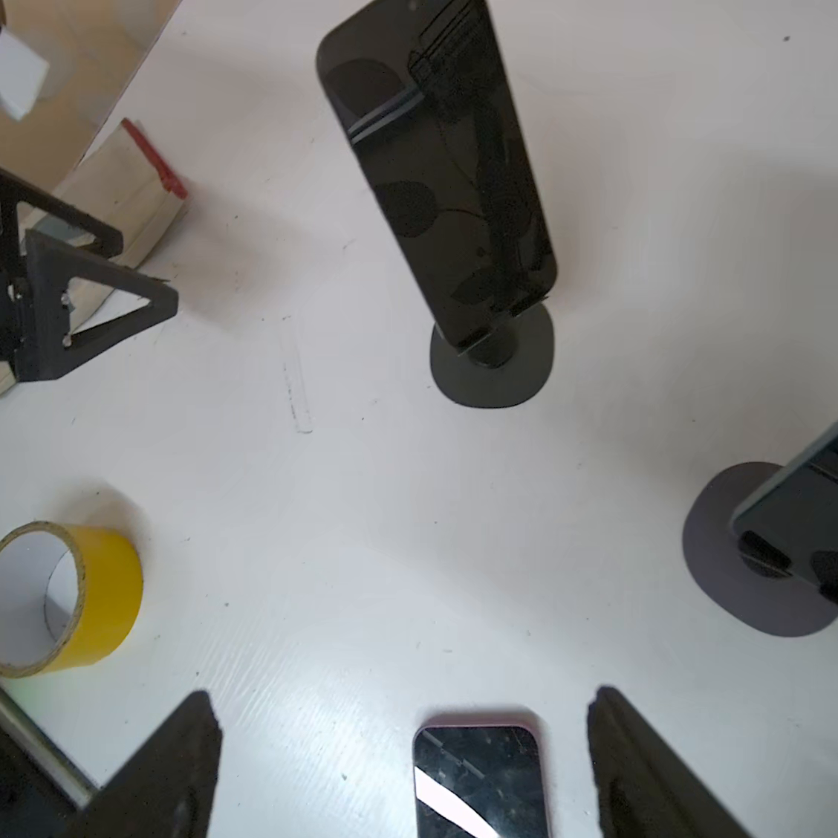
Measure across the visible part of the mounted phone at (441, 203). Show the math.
Real span ≈ 7.2 cm
Opposite edges: (385, 219), (533, 178)
Span in pixels = sqrt((533 - 385)^2 + (219 - 178)^2) = 154 px
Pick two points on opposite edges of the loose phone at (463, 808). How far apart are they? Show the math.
Real span ≈ 7.0 cm
Opposite edges: (416, 811), (546, 803)
Span in pixels = sqrt((546 - 416)^2 + (811 - 803)^2) = 130 px
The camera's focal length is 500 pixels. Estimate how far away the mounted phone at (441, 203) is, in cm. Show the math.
Distance = focal length * real span / span in pixels = 500 * 7.2 / 154 = 23.4 cm
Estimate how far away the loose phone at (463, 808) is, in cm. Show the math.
Distance = focal length * real span / span in pixels = 500 * 7.0 / 130 = 26.9 cm
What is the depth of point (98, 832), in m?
0.065
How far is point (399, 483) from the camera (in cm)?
32.3
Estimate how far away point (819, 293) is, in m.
0.292
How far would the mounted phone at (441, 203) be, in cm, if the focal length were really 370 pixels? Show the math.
Distance = focal length * real span / span in pixels = 370 * 7.2 / 154 = 17.3 cm
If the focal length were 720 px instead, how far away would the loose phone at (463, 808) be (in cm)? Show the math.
Distance = focal length * real span / span in pixels = 720 * 7.0 / 130 = 38.8 cm
